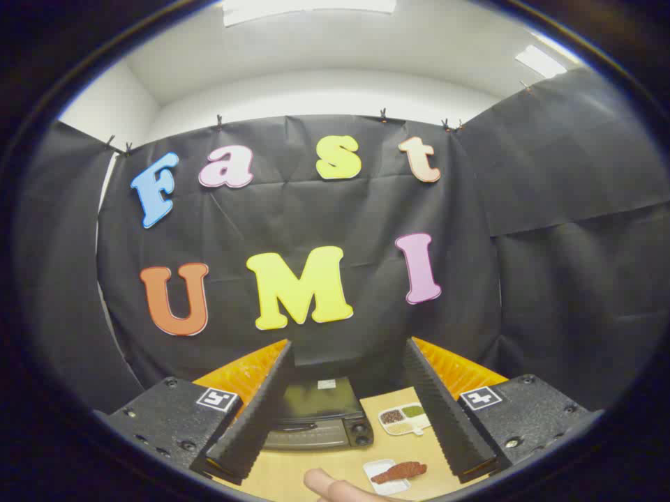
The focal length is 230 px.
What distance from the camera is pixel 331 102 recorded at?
953 millimetres

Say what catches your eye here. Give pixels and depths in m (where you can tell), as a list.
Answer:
- small white dish (374,471)
- black toaster oven (319,417): 0.363 m
- wooden table (289,470)
- white divided tray (405,419): 0.464 m

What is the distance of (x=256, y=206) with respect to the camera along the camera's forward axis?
0.788 meters

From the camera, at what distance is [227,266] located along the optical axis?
731mm

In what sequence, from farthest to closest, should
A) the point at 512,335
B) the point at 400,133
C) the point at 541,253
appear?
1. the point at 400,133
2. the point at 512,335
3. the point at 541,253

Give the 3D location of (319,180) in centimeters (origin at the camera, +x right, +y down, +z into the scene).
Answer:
(-6.3, -32.4, 85.9)

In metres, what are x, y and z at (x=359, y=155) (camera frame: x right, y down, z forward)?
(0.103, -0.487, 0.915)

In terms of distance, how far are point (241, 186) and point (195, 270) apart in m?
0.400

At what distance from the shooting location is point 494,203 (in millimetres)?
850

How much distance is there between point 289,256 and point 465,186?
2.942ft

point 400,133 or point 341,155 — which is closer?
point 341,155

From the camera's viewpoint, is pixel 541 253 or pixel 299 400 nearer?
pixel 299 400

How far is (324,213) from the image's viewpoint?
2.757ft

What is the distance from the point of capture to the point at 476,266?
33.79 inches

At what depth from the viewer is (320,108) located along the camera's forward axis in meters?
0.933

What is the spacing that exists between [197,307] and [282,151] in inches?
30.50

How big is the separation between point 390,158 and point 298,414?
1138 millimetres

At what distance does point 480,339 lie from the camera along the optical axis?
804 millimetres
